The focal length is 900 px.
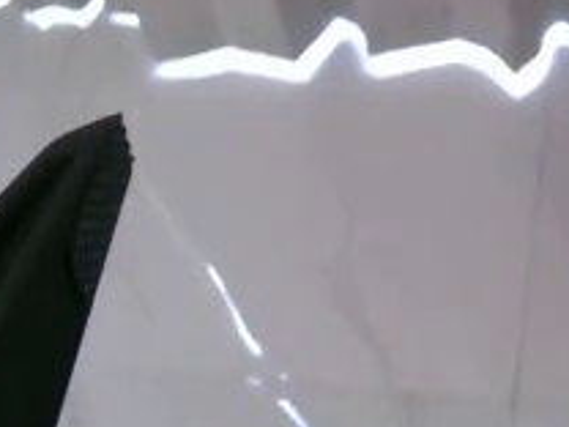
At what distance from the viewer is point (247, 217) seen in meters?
1.284

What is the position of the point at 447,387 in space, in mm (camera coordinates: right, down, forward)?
(197, 210, 1076)

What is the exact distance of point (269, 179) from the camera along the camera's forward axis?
131.2 cm

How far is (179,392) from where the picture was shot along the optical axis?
115.8 centimetres

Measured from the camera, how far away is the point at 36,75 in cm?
153.4

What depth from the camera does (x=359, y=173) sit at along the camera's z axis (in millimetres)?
1282

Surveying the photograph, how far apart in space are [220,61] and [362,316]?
52.2 cm

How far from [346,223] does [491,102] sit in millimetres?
286

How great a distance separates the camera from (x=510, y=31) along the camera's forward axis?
4.255 ft

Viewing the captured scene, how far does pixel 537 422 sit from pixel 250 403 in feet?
1.144

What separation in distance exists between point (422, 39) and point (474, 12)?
0.100 metres

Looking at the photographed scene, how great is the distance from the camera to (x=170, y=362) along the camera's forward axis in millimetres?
1188

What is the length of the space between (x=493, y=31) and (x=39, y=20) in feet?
2.585

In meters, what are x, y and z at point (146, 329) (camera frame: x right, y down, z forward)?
(-0.179, 0.153, 1.224)

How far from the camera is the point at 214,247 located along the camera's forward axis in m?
1.270

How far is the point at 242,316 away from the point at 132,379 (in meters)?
0.158

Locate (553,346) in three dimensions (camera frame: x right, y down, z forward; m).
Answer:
(0.329, 0.163, 1.073)

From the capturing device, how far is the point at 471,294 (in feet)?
3.731
